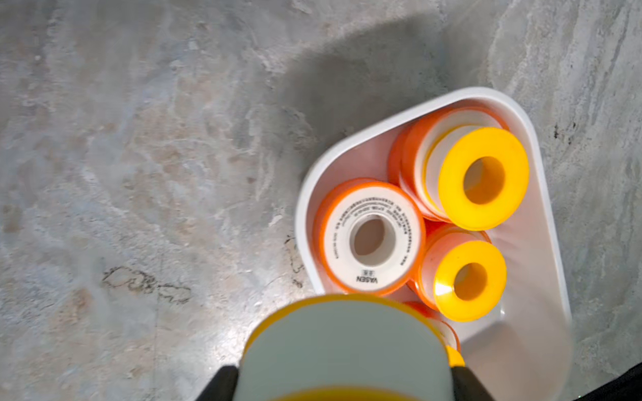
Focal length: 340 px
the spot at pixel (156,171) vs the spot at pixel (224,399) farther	The spot at pixel (156,171).
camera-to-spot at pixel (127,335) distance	27.0 centimeters.
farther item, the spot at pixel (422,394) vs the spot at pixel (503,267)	The spot at pixel (503,267).
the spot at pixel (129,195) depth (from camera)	25.0 centimeters.
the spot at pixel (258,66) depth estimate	24.4 centimeters.
